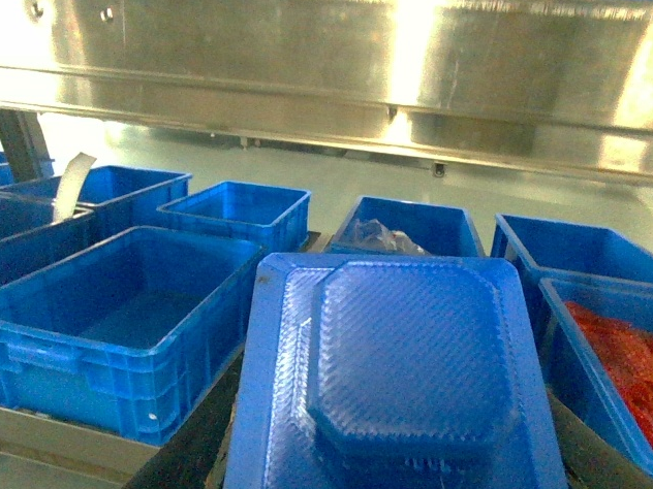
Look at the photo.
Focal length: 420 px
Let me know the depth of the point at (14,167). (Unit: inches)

50.9 inches, roughly.

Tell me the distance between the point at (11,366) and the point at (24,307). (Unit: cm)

I'd say 12.8 centimetres.

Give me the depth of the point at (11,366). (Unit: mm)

Roughly 616 millimetres from the viewpoint.

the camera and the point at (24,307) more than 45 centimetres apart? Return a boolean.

true

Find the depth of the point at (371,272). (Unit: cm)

Around 7.1 centimetres.

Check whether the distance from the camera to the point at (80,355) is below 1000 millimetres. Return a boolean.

true

